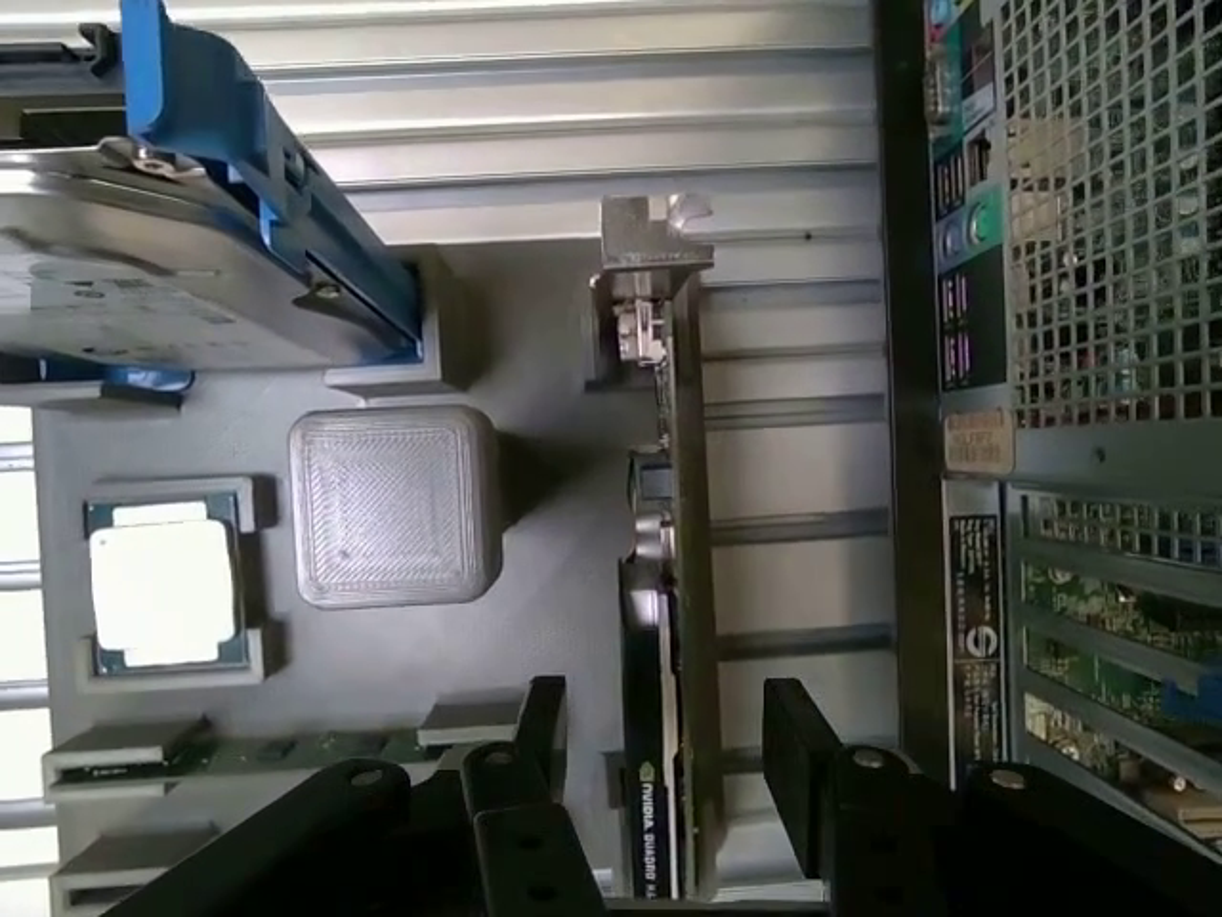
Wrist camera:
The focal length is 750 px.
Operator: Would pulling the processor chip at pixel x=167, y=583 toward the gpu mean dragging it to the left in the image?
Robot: No
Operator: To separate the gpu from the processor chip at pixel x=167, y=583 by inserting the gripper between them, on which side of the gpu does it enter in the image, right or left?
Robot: Left
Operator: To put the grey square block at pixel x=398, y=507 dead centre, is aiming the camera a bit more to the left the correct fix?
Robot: Yes
